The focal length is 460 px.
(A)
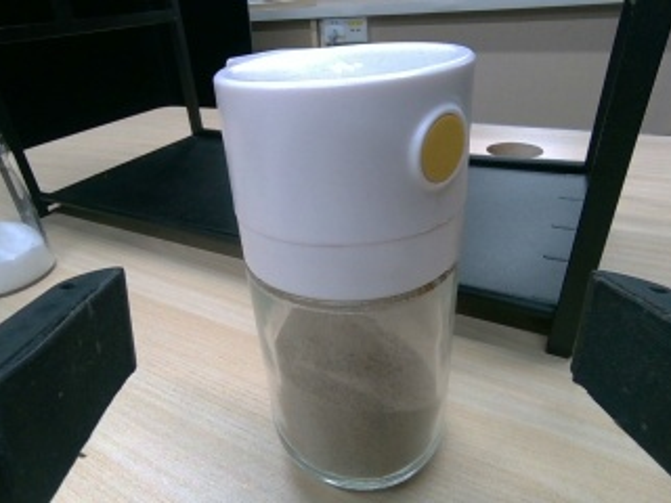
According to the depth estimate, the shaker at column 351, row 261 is 3.9 inches from the camera.
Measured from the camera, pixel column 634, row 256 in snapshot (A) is 10.8 inches away.
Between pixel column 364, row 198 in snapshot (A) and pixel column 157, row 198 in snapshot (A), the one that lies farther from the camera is pixel column 157, row 198 in snapshot (A).
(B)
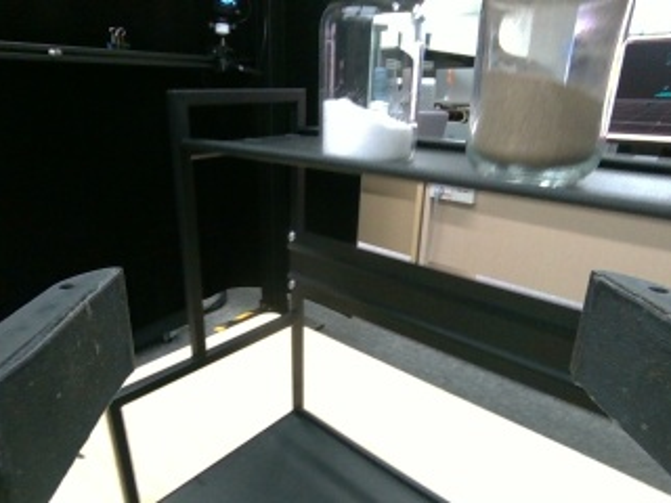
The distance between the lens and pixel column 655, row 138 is 84.2 inches.
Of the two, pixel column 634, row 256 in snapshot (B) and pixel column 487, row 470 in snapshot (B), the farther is pixel column 634, row 256 in snapshot (B).
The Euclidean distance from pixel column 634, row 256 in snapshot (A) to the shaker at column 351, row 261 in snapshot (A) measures 9.7 inches.
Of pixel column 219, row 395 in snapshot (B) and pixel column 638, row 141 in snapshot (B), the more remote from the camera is pixel column 638, row 141 in snapshot (B).
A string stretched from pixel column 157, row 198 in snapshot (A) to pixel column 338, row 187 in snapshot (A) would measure 11.6 inches.
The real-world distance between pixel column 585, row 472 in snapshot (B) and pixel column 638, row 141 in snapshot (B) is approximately 87.0 inches.
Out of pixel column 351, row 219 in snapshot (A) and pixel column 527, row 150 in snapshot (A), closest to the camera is pixel column 351, row 219 in snapshot (A).
